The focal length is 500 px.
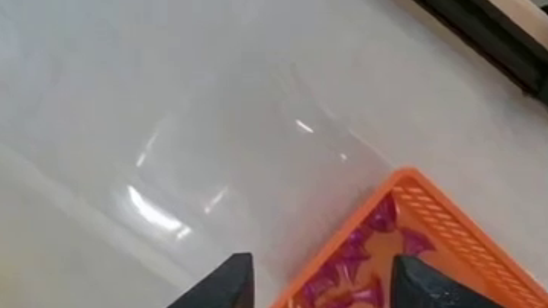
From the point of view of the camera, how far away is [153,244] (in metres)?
0.302

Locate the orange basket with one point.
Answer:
(467,259)

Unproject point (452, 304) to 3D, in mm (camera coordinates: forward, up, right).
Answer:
(80, -25, 29)

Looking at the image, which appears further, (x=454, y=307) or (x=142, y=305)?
(x=142, y=305)

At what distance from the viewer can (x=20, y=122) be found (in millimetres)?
294

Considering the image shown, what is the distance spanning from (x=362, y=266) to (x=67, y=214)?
0.594 ft

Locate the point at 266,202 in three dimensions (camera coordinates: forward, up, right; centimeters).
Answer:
(30.5, -3.0, -0.4)

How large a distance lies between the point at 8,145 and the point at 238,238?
0.145 m

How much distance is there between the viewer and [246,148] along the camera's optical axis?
302 mm

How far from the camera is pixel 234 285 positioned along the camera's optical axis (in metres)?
0.086

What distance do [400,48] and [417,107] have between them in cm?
3.7

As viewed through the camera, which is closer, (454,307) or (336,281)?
(454,307)

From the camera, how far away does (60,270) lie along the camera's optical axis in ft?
0.985

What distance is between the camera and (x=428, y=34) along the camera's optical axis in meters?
0.303

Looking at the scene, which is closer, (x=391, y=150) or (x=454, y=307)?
(x=454, y=307)

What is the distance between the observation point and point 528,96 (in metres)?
0.308

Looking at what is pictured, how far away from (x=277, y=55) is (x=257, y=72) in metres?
0.015

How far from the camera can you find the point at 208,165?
0.988 ft
